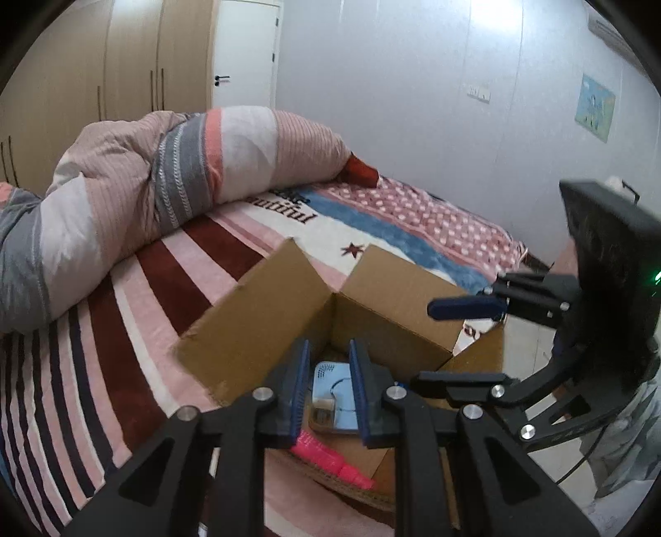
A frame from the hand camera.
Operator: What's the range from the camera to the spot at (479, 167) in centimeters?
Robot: About 147.1 centimeters.
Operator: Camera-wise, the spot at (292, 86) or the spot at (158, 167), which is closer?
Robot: The spot at (158, 167).
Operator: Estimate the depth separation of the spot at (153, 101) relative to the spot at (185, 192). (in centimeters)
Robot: About 65.4 centimeters.
